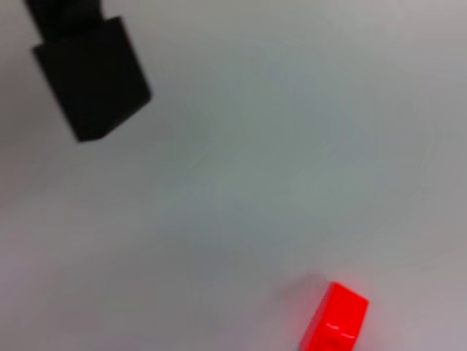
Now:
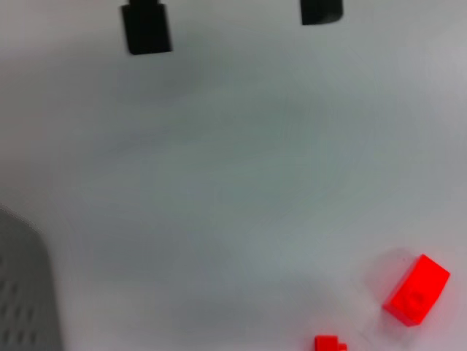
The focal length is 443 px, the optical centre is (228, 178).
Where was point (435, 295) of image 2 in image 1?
[354, 332]
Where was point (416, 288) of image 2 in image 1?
[332, 327]
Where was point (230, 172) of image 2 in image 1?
[105, 211]
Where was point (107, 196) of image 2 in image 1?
out of view
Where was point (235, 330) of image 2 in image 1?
out of view
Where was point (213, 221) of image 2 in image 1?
[93, 278]
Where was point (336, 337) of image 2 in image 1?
out of view
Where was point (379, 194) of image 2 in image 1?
[282, 212]
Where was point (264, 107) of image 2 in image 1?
[136, 119]
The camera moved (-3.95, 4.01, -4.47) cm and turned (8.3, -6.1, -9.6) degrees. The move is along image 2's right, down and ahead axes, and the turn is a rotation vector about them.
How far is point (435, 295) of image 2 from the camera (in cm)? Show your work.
In image 1: (354, 332)
Lens distortion: small
Corrected for the turn = (354, 332) rotated by (-8.3, 6.1, 9.6) degrees = (381, 441)
Disparity in y = 441 − 295 = 146 px
Pixels from centre = 441 − 178 = 263 px
Depth = (focal length × move down − pixels from centre × move ahead) / disparity = (443 × 4.01 − 263 × (-4.47)) / 146 = (1776.43 − (-1175.61)) / 146 = 2952.04 / 146 = 20.2 cm
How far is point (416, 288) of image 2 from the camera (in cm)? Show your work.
In image 1: (332, 327)
Lens distortion: small
Corrected for the turn = (332, 327) rotated by (-8.3, 6.1, 9.6) degrees = (357, 430)
Disparity in y = 430 − 288 = 142 px
Pixels from centre = 430 − 178 = 252 px
Depth = (focal length × move down − pixels from centre × move ahead) / disparity = (443 × 4.01 − 252 × (-4.47)) / 142 = (1776.43 − (-1126.44)) / 142 = 2902.87 / 142 = 20.4 cm
